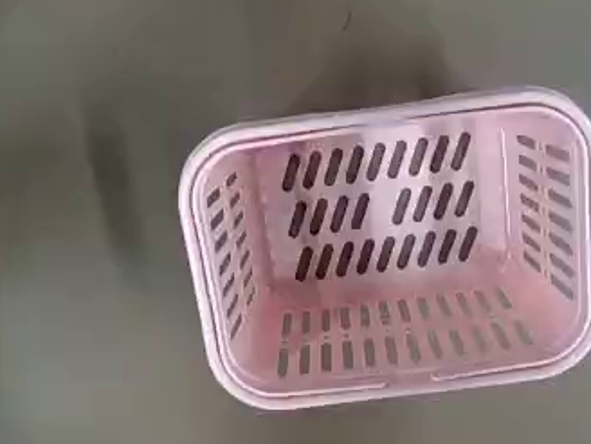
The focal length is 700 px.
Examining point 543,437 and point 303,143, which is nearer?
point 303,143

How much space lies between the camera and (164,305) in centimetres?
64.2

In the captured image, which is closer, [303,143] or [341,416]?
[303,143]

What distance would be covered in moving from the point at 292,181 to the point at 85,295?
218mm

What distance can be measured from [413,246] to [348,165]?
0.09 meters

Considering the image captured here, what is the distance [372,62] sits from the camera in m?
0.58

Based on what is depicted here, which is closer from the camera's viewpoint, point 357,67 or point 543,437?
point 357,67

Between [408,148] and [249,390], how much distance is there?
245mm

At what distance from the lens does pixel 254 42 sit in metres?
0.58

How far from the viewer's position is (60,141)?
2.002ft

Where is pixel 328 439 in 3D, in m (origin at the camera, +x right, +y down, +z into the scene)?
(0.032, 0.210, 0.665)

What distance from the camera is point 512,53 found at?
22.41 inches

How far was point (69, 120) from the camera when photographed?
23.81 inches

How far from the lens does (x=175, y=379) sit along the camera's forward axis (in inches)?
25.94

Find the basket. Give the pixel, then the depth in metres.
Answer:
(393, 249), 0.614 metres

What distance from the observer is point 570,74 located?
571mm

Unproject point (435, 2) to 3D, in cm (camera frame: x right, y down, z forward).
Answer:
(11.3, -17.6, 56.4)

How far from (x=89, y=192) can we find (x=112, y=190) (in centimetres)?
2.1
